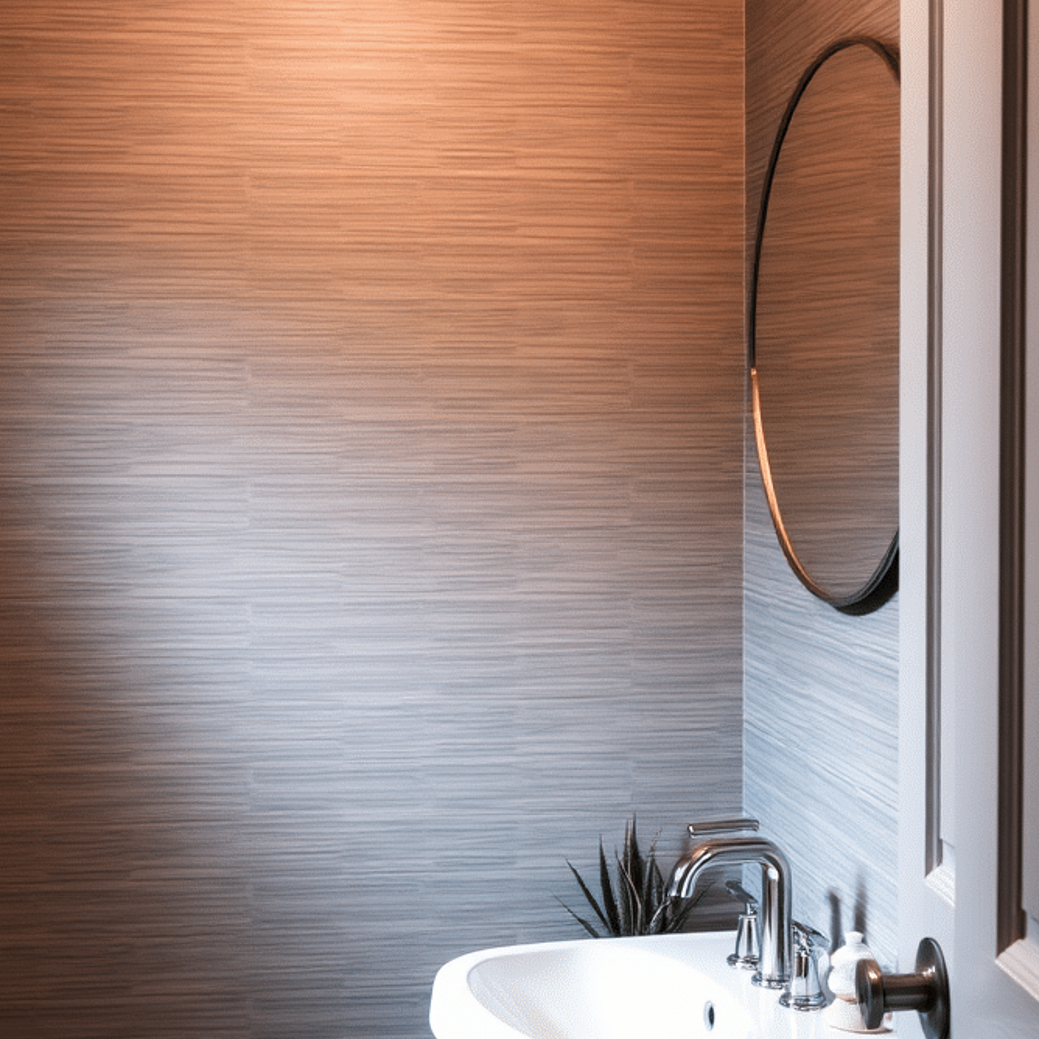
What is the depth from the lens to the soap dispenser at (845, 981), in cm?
201.6
